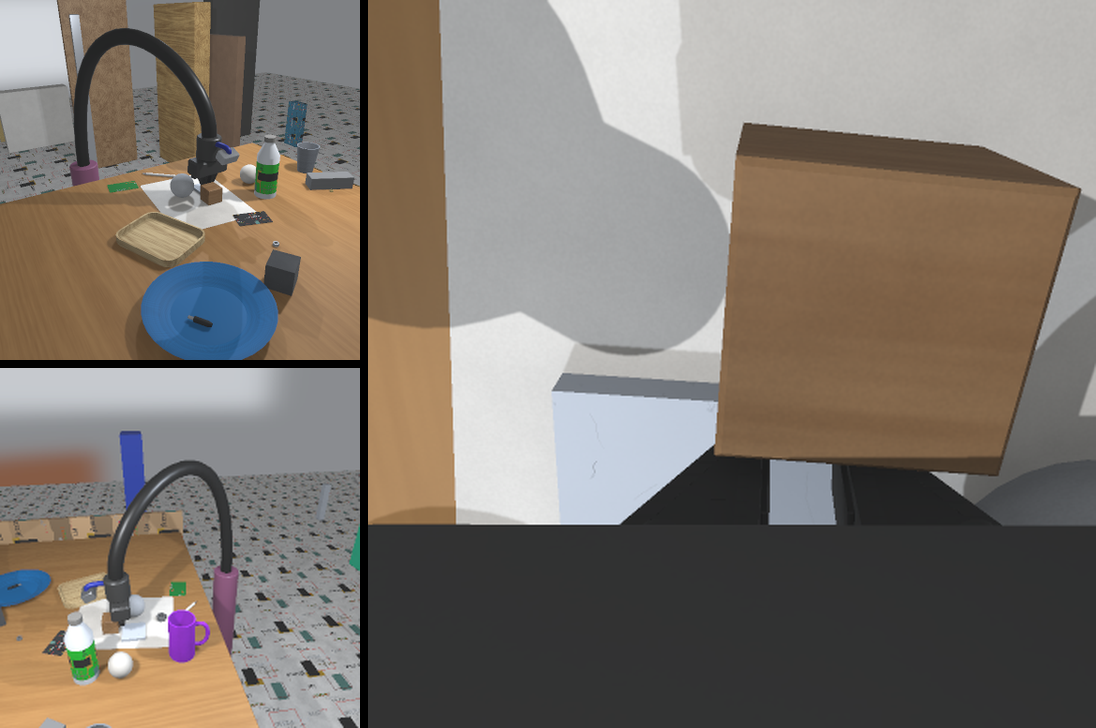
The distance from the camera to pixel x=605, y=36 is 4.5 inches.
Pixel x=521, y=452 and the cube at x=882, y=299 differ in depth, and the closer of them is the cube at x=882, y=299.
Between pixel x=619, y=385 and pixel x=1002, y=64, the one lying at greater depth is pixel x=619, y=385.
Pixel x=672, y=268 has a depth from the camera of 5.2 inches.
The straight-line distance between the cube at x=882, y=299 and pixel x=521, y=452 is 3.8 inches.
The range from the camera to pixel x=510, y=178 is 4.9 inches.
Along the camera's viewing axis, pixel x=612, y=468 is 5.6 inches out.
